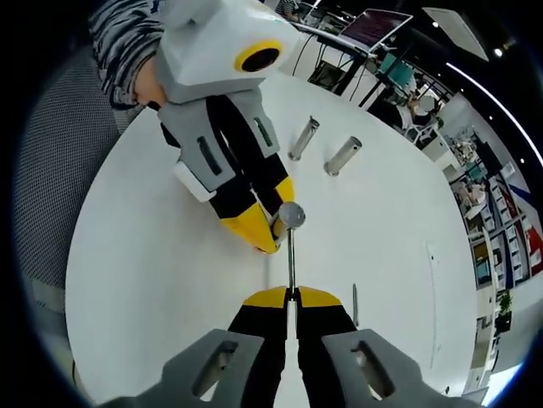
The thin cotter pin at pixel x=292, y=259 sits 0.120 m from the camera.
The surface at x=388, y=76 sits 1.098 m from the camera.
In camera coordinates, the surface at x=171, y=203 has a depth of 0.154 m.
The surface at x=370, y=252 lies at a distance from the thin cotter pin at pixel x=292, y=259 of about 0.147 m.
